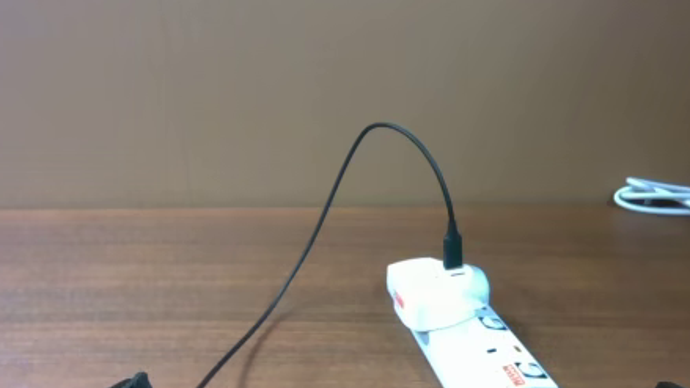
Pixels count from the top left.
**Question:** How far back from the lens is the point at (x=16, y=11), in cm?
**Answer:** 57.9 centimetres

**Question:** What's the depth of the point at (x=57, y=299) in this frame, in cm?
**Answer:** 47.3 centimetres

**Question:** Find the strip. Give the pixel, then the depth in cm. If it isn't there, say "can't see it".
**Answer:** (x=492, y=374), 31.4 centimetres

